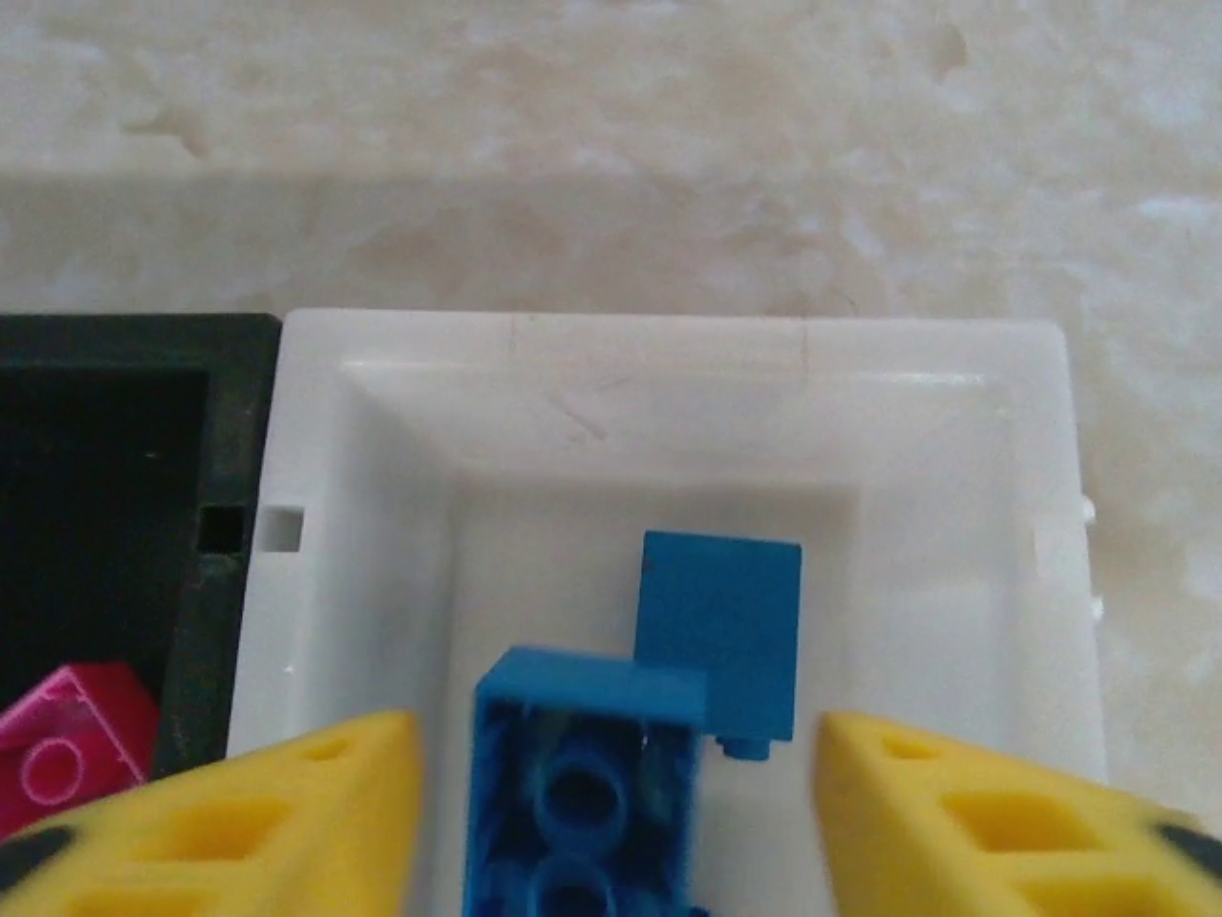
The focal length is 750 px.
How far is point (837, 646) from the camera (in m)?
0.178
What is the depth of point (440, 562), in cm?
18.5
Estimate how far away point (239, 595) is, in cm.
10.9
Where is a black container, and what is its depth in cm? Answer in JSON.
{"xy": [134, 415], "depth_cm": 14.2}
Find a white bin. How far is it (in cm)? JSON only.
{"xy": [472, 469], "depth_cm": 19.0}
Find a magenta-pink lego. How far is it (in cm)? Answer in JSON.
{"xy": [79, 736], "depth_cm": 16.1}
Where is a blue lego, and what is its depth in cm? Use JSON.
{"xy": [718, 610], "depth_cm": 14.8}
